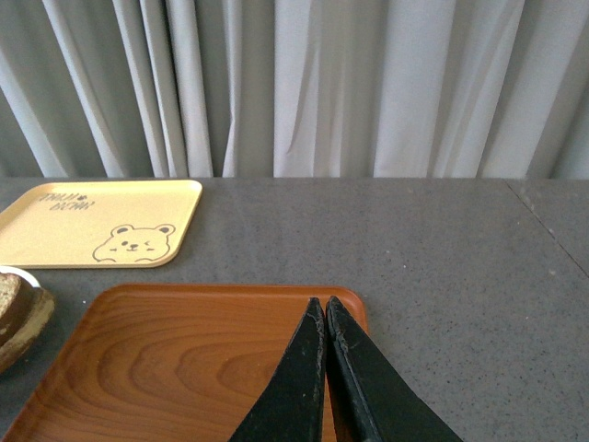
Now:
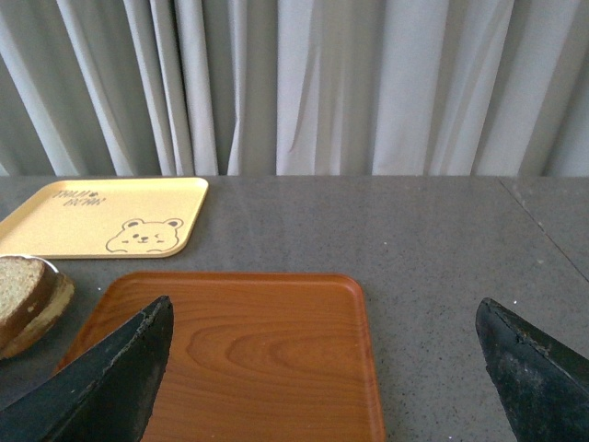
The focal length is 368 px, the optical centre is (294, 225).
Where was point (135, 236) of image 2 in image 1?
[124, 243]
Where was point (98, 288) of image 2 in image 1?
[83, 301]
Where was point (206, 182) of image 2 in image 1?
[200, 185]
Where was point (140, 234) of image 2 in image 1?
[129, 241]
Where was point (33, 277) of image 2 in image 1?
[7, 295]
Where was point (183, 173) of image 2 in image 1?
[176, 175]
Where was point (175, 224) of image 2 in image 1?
[166, 230]
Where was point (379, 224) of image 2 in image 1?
[381, 230]
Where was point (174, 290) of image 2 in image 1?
[164, 304]
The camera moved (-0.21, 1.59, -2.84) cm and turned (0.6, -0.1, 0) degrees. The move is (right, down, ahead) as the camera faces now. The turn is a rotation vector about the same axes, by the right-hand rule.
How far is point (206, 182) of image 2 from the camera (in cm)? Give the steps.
Match in image 1: (200, 185)
Lens distortion: small
With the camera's turn undone = (200, 185) rotated by (-0.6, 0.1, 0) degrees = (201, 189)
Parallax in y = 189 - 182 = 7 px, too small to triangulate
Estimated depth ≈ 66.4 cm
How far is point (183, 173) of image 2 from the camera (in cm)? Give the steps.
Match in image 1: (176, 175)
Lens distortion: small
With the camera's turn undone = (176, 175) rotated by (-0.6, 0.1, 0) degrees = (177, 179)
Parallax in x = 177 - 183 = -6 px, too small to triangulate
Estimated depth ≈ 71.3 cm
